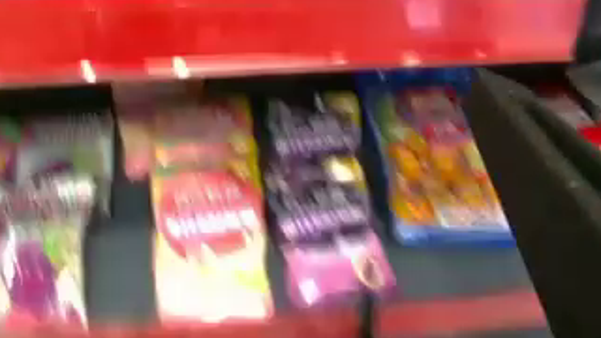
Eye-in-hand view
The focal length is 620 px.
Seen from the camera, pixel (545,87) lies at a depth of 33 in.
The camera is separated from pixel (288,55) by 11 in.
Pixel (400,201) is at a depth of 27 in.
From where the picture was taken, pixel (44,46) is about 10 in away.
